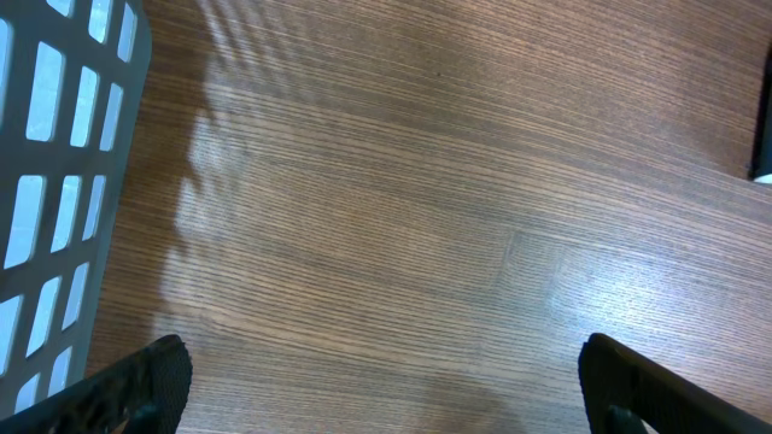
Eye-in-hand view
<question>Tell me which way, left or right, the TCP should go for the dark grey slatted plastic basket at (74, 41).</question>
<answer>left</answer>
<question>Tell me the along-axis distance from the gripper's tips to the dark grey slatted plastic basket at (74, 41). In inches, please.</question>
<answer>2.9</answer>
